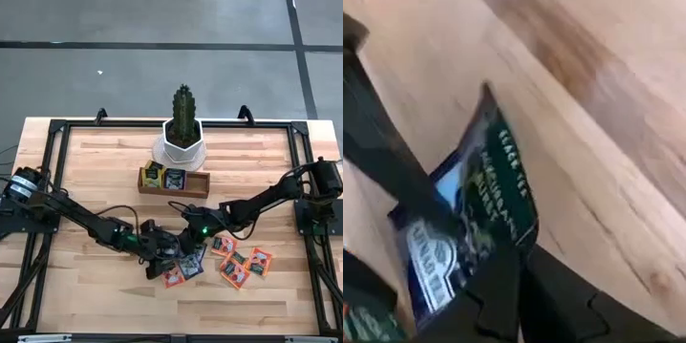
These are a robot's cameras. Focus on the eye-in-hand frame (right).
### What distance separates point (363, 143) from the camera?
It's about 14.1 cm away.

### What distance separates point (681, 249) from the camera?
It's about 13.7 cm away.

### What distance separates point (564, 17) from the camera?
It's about 17.7 cm away.

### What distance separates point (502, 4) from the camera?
It's about 19.6 cm away.

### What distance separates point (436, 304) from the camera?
It's about 16.3 cm away.

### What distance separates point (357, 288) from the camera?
It's about 15.4 cm away.

